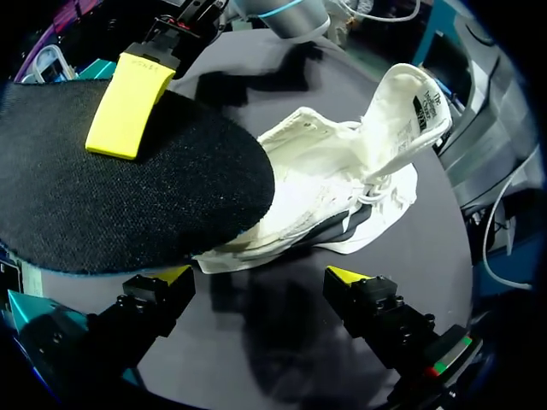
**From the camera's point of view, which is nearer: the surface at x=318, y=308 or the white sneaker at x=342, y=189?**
the white sneaker at x=342, y=189

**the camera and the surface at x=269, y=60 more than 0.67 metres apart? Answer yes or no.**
no

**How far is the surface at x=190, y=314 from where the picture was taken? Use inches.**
about 6.2 inches

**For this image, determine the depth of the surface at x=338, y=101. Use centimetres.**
about 28.6 centimetres

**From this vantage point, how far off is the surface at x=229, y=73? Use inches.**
about 12.5 inches

